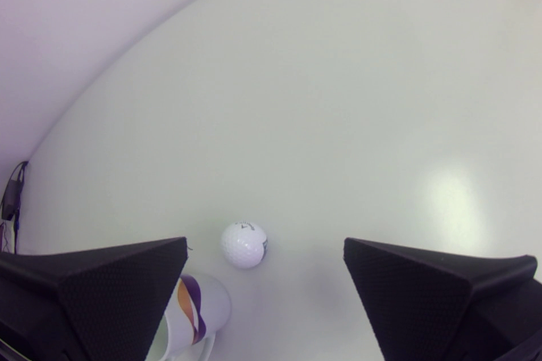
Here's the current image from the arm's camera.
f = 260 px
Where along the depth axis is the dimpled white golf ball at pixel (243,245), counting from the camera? About 216 millimetres
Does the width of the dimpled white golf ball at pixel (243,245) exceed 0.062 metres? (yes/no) No
